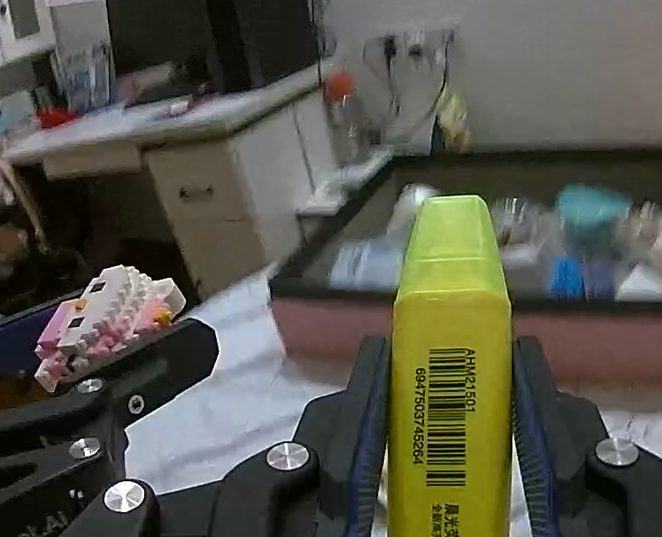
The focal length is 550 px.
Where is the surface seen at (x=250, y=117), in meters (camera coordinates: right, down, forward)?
(-0.191, -0.335, 1.196)

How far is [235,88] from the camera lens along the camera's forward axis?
132.4 centimetres

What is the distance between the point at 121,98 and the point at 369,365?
2.213 meters

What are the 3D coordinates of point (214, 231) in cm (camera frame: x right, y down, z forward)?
(-28.8, -8.6, 132.4)

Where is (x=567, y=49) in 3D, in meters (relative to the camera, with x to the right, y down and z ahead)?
(0.576, -0.548, 1.187)

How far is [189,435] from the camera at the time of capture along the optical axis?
324 mm

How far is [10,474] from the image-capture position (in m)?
0.092

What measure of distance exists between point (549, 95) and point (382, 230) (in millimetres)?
1026

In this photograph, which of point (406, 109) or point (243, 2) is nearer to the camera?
point (243, 2)

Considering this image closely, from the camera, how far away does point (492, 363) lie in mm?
101

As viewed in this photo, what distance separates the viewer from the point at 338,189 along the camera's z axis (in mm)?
1396

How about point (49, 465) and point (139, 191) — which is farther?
point (139, 191)

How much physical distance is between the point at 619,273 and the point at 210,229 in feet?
3.655

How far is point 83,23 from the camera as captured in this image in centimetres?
201.4

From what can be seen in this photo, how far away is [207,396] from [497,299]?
28.5cm

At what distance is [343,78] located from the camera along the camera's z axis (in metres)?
1.413

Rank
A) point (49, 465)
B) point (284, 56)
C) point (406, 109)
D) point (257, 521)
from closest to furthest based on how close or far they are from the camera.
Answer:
1. point (257, 521)
2. point (49, 465)
3. point (284, 56)
4. point (406, 109)

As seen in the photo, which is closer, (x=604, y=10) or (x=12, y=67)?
(x=604, y=10)

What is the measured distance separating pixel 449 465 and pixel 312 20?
1508 mm

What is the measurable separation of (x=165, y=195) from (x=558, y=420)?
1.357 meters

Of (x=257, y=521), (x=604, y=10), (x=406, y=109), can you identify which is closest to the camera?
(x=257, y=521)

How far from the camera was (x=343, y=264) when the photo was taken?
39.5 cm

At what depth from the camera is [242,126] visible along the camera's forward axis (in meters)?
1.192
